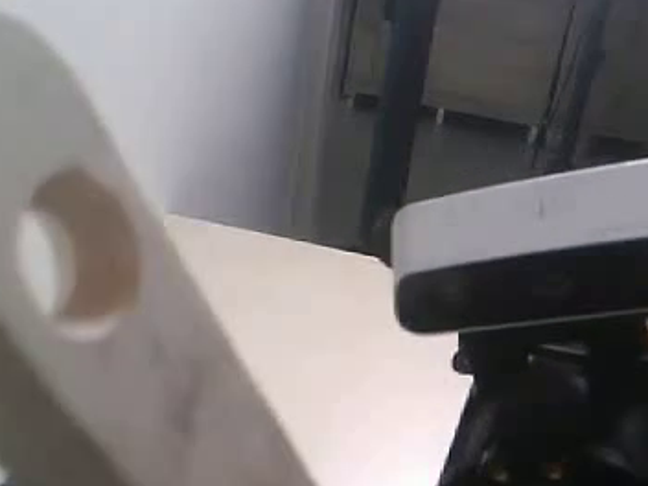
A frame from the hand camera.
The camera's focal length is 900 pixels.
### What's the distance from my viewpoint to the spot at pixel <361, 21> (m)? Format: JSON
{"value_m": 3.389}

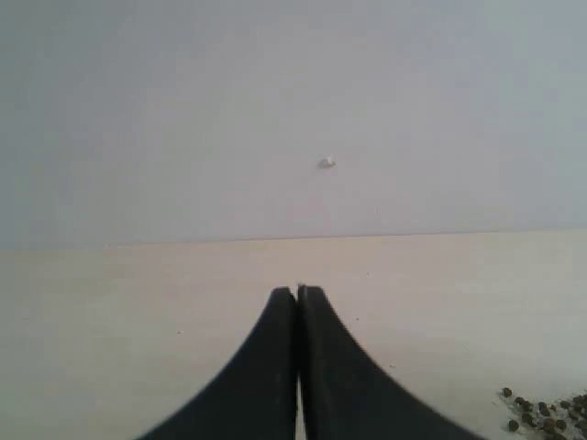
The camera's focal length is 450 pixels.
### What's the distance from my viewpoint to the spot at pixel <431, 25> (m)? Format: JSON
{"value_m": 0.611}

